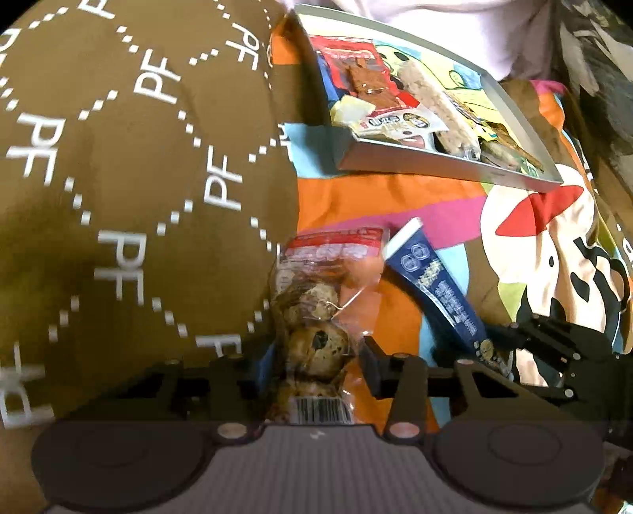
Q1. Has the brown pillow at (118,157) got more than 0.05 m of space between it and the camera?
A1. yes

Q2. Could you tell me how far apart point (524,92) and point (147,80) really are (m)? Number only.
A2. 0.549

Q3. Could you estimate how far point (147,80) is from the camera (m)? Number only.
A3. 0.107

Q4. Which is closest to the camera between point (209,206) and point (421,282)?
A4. point (209,206)

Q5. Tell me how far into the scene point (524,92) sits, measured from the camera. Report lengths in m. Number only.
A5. 0.341

